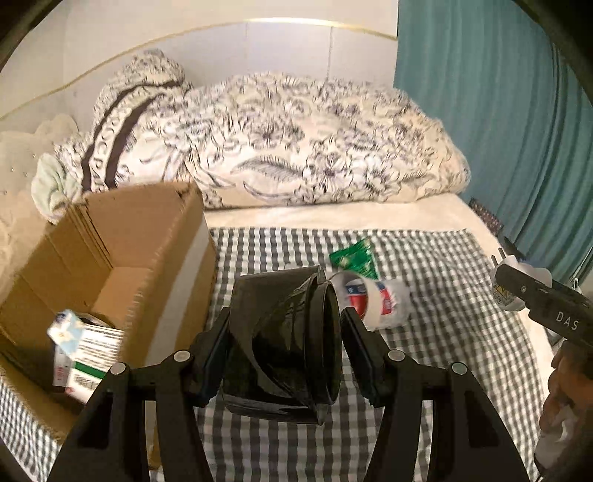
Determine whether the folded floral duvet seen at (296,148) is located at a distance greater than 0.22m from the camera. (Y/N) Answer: Y
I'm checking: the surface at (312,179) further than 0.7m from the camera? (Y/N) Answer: N
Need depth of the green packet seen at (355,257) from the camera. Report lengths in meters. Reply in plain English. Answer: Close to 0.324m.
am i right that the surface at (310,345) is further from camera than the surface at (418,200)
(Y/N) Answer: N
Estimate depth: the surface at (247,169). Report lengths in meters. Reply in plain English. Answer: Around 0.402m.
